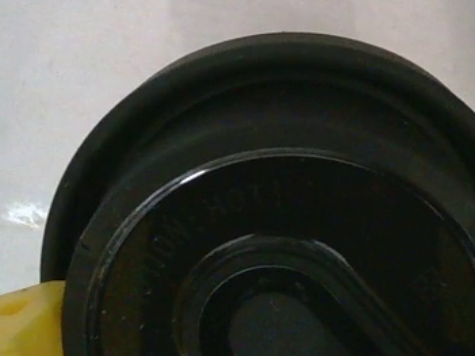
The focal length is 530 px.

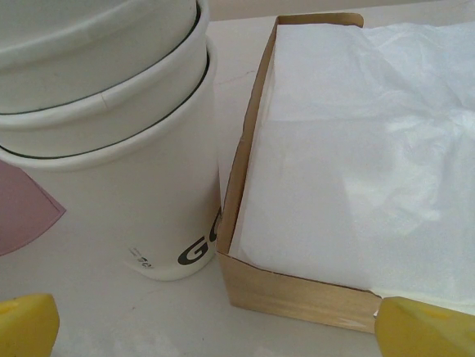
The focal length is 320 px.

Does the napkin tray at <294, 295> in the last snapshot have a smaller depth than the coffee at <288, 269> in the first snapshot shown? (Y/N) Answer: N
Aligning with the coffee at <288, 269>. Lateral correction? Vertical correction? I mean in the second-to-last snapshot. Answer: left 1 mm; up 16 mm
